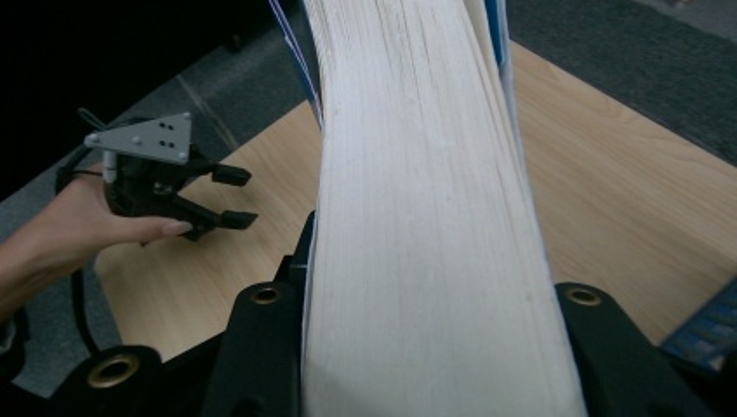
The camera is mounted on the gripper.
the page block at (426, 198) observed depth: 7.8cm.
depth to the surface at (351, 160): 8.5cm.
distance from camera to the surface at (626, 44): 118.3cm.
